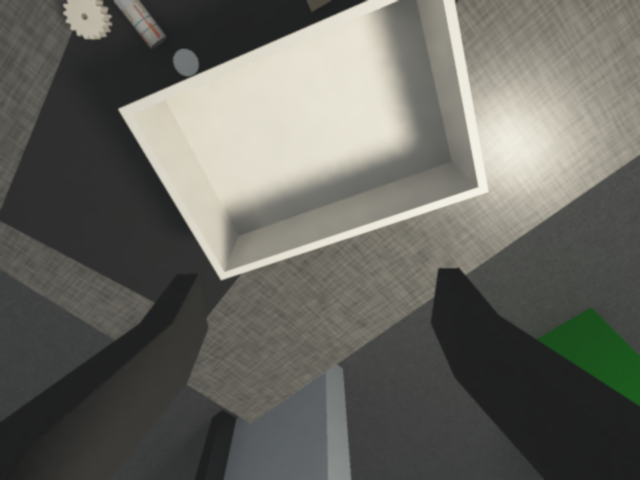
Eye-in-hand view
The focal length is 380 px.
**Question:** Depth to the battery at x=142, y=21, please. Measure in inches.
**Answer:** 13.4 in.

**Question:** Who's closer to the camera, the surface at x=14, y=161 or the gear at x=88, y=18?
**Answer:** The gear at x=88, y=18.

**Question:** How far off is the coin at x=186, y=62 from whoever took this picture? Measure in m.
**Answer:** 0.371 m.

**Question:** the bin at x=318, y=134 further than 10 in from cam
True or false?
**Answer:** True.

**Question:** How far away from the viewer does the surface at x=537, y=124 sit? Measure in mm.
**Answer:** 402 mm.

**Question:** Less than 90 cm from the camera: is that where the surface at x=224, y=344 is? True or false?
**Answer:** True.

